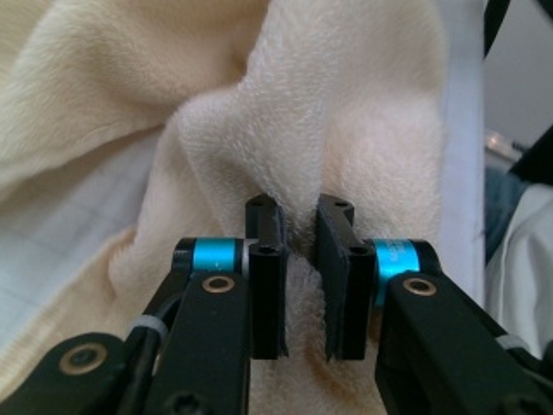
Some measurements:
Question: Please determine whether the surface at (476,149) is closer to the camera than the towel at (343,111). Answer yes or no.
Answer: No.

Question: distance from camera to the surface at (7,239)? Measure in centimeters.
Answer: Roughly 12.8 cm.

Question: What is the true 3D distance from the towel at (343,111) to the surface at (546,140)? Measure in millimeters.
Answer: About 409 mm apart.

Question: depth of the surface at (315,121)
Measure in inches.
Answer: Around 4.5 in.

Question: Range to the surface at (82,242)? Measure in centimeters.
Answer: It's 13.6 cm away.

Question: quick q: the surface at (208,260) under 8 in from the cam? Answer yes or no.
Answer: Yes.

